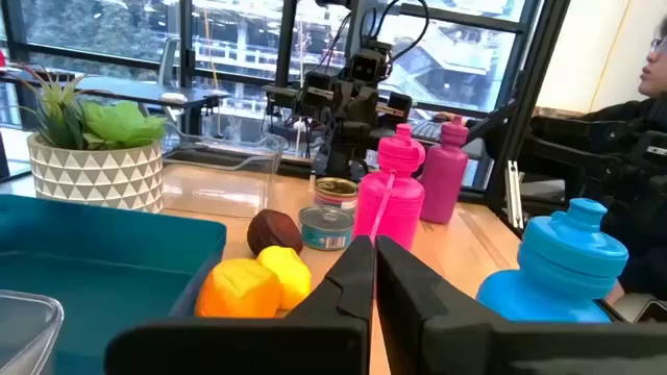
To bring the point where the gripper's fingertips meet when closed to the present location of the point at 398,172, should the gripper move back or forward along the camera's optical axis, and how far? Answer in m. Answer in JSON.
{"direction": "forward", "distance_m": 0.286}

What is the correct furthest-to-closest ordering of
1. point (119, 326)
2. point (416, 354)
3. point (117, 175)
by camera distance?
point (117, 175) → point (119, 326) → point (416, 354)

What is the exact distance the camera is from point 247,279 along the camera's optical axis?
0.327m

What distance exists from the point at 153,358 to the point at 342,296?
3.6 cm

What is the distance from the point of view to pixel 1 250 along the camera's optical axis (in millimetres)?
426

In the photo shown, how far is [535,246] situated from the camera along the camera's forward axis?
0.197 m

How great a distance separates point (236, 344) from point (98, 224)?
1.581ft

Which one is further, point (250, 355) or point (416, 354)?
point (416, 354)

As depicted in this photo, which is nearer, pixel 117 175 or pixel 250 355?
pixel 250 355

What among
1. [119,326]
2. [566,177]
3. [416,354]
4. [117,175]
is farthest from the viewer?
[566,177]

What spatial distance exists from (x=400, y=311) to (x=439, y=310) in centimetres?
1.3

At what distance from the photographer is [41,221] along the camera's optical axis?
16.48 inches

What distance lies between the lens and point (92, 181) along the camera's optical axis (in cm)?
45.5

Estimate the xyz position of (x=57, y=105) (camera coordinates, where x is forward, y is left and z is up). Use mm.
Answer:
(435, 364, 111)

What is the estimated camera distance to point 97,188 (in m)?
0.462

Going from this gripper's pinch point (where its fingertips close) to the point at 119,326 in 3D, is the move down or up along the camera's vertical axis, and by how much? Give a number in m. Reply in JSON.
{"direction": "down", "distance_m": 0.119}

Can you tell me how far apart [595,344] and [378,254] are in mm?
59

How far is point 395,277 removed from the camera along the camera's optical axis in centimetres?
7.6

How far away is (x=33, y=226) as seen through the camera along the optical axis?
0.420 m

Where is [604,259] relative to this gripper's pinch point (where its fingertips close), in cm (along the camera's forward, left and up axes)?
(6.5, -13.0, -1.7)

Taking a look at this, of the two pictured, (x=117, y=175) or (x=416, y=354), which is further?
(x=117, y=175)

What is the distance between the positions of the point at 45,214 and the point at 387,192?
0.423 m

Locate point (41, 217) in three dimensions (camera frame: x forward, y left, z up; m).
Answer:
(0.417, 0.370, -0.033)

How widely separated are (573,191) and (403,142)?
21.97 inches

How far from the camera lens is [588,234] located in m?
0.186

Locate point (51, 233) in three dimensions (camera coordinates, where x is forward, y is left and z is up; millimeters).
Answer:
(424, 363, -55)

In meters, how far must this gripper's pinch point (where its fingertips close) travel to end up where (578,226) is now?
0.150
